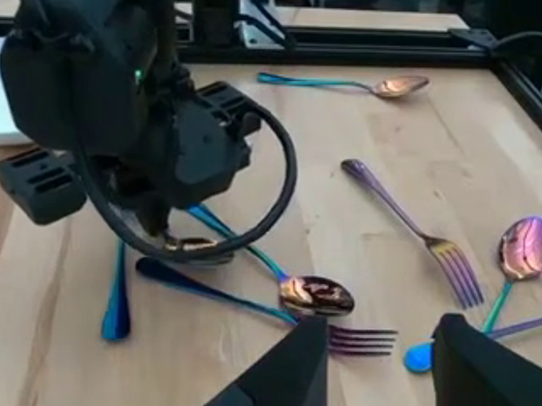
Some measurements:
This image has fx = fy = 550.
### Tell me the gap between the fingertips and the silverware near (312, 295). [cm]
28.8

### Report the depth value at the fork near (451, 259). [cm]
44.7

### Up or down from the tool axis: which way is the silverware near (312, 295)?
down

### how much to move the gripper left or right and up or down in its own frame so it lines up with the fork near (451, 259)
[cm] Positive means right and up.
(8.8, -11.7)

